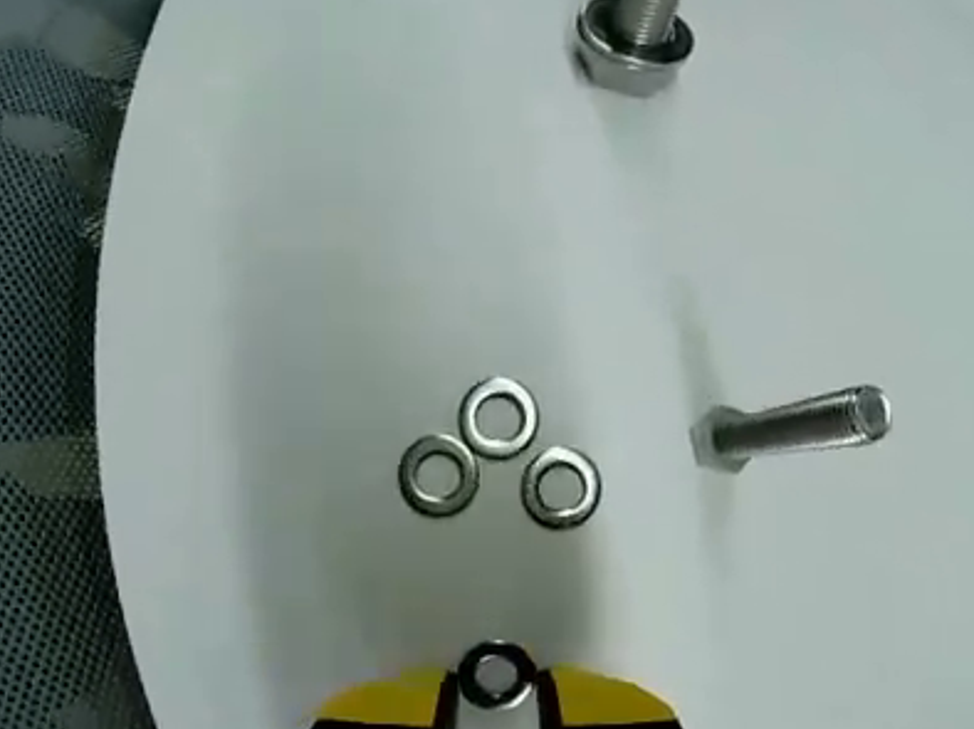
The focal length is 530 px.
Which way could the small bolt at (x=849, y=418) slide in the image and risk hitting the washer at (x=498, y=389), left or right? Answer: left
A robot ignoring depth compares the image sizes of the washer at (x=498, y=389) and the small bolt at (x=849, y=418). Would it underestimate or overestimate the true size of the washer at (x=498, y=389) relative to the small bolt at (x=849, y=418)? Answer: underestimate
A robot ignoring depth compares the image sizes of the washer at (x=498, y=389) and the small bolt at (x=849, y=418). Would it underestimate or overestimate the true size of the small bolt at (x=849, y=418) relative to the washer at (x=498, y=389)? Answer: overestimate
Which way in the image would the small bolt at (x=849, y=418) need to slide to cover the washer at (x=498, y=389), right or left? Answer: left
